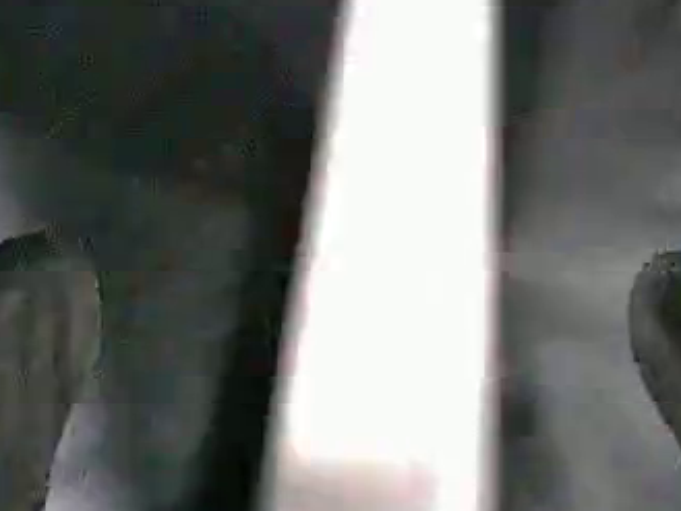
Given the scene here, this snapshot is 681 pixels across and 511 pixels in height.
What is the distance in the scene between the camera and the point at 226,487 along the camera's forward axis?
169 millimetres

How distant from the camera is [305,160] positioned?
0.657ft

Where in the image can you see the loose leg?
[402,226]

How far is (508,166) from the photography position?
212mm

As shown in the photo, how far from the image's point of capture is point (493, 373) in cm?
18.9

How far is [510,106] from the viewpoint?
22.1 centimetres
